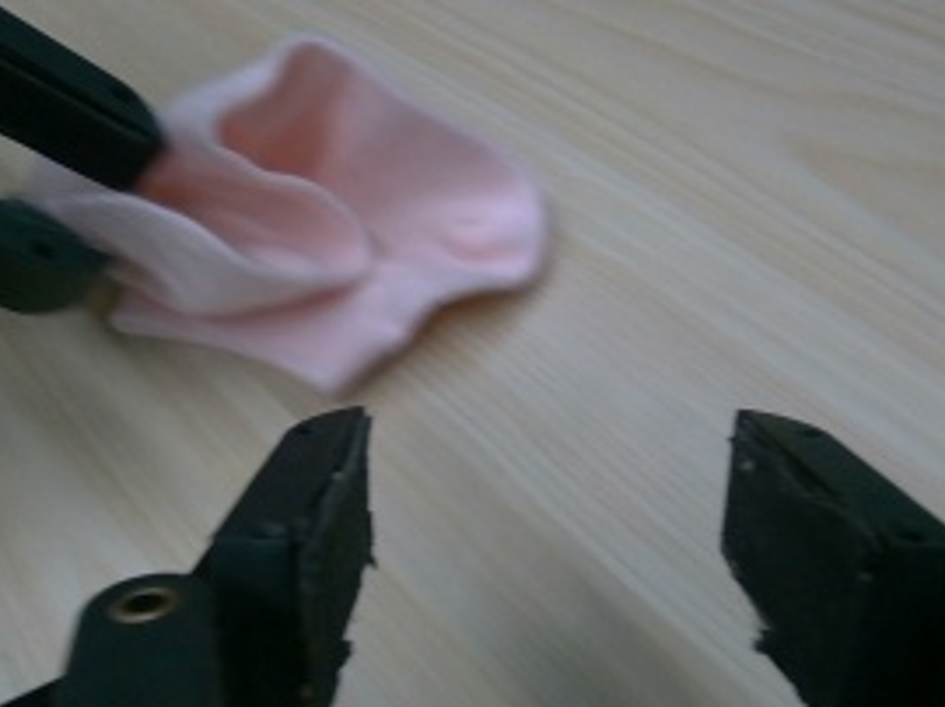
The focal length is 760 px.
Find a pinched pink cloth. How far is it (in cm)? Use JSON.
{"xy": [327, 215], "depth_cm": 18.2}
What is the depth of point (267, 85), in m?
0.179
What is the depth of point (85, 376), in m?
0.177
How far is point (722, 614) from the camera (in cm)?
13.3
